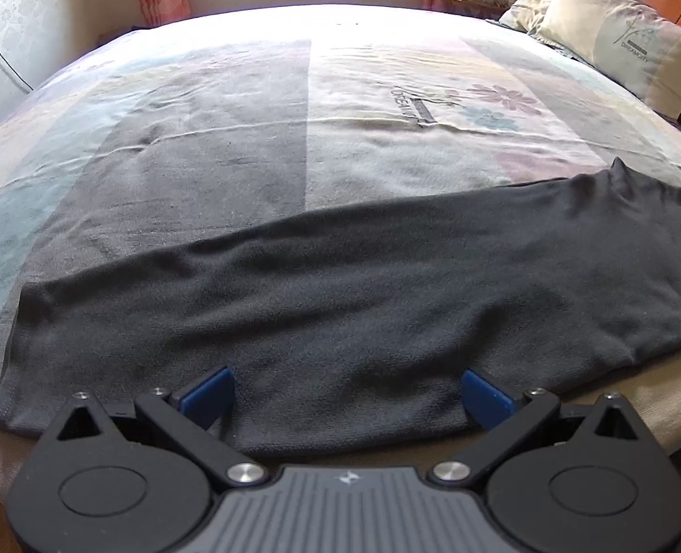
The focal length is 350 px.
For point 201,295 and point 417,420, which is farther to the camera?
point 201,295

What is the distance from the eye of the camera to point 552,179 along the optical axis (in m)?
0.255

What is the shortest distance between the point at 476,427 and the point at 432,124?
290mm

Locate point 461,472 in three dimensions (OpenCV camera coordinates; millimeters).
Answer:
(24, 39, 59)

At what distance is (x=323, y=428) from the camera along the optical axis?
136mm

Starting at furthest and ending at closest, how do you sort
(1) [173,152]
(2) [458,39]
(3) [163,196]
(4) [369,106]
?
1. (2) [458,39]
2. (4) [369,106]
3. (1) [173,152]
4. (3) [163,196]

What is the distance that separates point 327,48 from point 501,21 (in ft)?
4.399

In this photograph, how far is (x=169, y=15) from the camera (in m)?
1.609

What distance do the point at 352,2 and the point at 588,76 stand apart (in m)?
1.917

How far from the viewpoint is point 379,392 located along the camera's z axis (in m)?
0.145

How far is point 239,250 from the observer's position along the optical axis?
0.192 m

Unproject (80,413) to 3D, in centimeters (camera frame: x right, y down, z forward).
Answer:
(-7.3, 3.7, 7.2)

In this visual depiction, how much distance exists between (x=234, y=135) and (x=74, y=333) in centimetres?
21.7

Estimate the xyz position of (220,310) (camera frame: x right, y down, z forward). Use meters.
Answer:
(-0.061, 0.017, 0.171)

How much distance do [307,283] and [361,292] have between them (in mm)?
29

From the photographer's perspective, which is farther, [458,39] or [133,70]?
[458,39]

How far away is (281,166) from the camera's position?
0.258m

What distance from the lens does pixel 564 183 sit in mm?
244

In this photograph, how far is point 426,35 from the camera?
0.654m

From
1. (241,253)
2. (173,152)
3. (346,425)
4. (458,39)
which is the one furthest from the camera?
(458,39)

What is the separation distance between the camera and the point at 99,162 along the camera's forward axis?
0.286m

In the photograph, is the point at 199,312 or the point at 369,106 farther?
the point at 369,106

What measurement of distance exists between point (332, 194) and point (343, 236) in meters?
0.052
